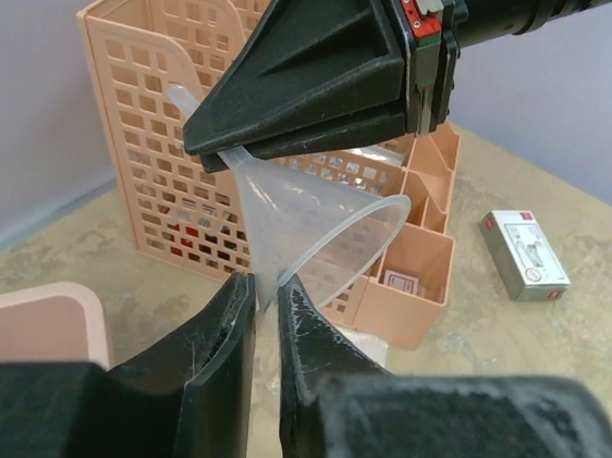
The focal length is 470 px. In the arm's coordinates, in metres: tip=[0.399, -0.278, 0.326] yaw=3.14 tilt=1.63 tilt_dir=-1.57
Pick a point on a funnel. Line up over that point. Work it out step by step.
Funnel: at (318, 224)
Where the gripper would land: (266, 283)
Offset right in the picture ≈ 0.014 m
Offset up in the picture ≈ 0.008 m
Picture right, in the arm's axes = (cos(yaw), sin(yaw)) = (cos(3.14), sin(3.14)) = (-1.000, 0.002)
Picture up, in the arm's axes = (-sin(yaw), cos(yaw)) = (-0.002, -1.000)
Move = offset right × picture right + offset up × picture up = 0.014 × (-1.000, 0.002) + 0.008 × (-0.002, -1.000) = (-0.014, -0.008) m
New position = tip + move = (0.399, -0.278) + (-0.014, -0.008) = (0.385, -0.286) m
Length of the move = √((-0.014)² + (-0.008)²) = 0.016 m
Lined up before moving (within 0.02 m)? 0.016 < 0.02, so yes
